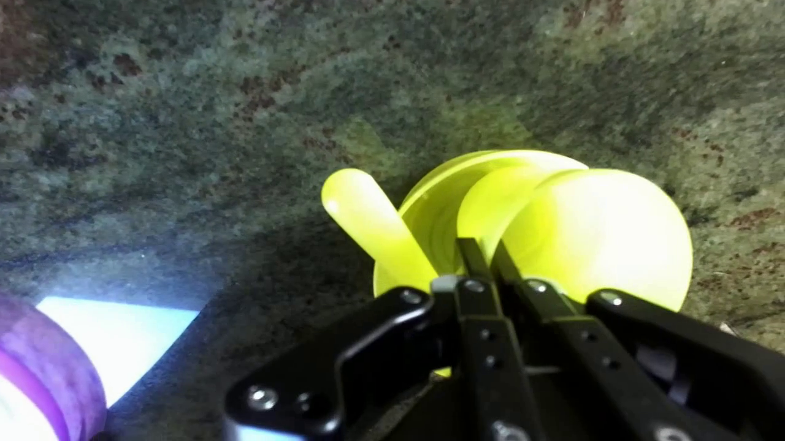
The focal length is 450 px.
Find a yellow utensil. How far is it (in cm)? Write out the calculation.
Pixel: (358, 206)
Edges: (362, 247), (400, 217)
Span in the image = sqrt((400 - 362)**2 + (247 - 217)**2) = 48 px
Physical span ~ 2.0 cm
Depth = focal length * physical span / span in the image = 450 * 2.0 / 48 = 18.8 cm
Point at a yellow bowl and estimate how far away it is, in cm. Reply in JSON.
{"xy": [429, 209], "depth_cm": 20.3}
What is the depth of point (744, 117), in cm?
23.0
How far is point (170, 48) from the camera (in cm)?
19.8
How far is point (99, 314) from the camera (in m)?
0.249
